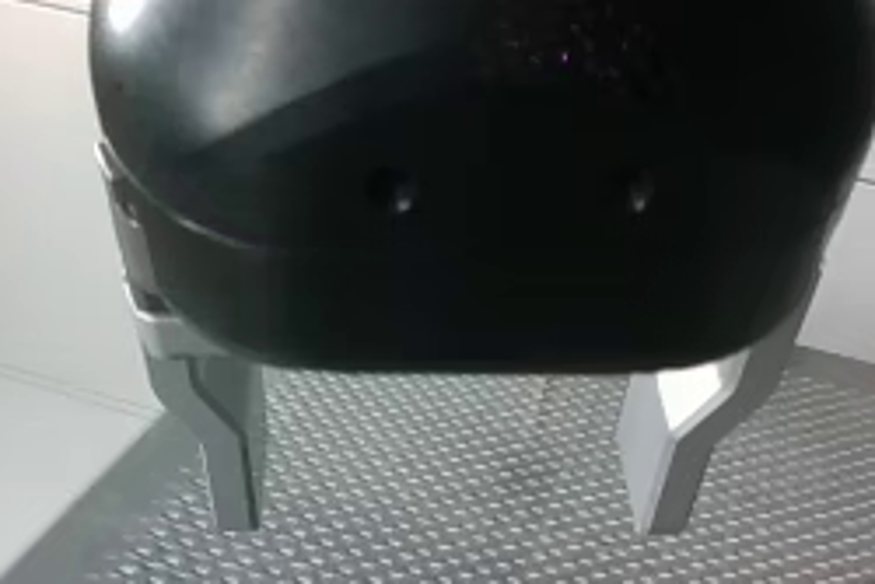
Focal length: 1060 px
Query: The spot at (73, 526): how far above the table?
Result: about 0.0 centimeters
